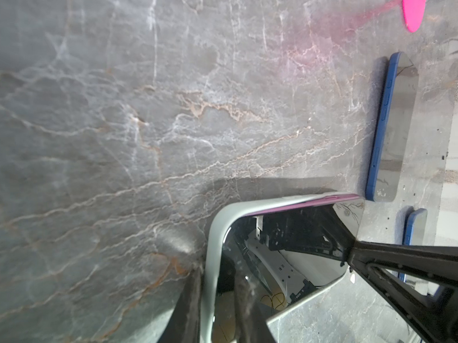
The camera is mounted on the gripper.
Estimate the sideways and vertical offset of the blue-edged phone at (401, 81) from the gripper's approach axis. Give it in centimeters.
19.5 centimeters to the right and 7.5 centimeters up
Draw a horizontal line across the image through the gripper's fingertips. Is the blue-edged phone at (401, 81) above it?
yes
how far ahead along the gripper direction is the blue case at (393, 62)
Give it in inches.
approx. 6.0 inches
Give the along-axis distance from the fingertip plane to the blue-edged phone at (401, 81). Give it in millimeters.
approx. 154 millimeters
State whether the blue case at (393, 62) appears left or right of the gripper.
right
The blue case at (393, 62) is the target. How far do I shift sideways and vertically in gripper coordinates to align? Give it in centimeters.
17.9 centimeters to the right and 9.2 centimeters up
